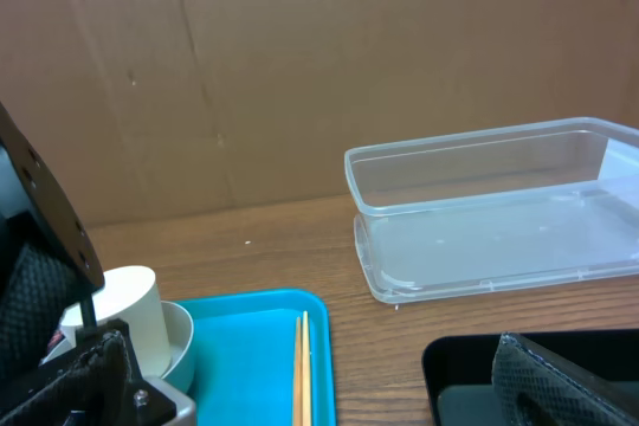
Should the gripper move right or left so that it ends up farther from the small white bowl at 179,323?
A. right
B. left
A
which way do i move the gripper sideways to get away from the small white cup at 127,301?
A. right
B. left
A
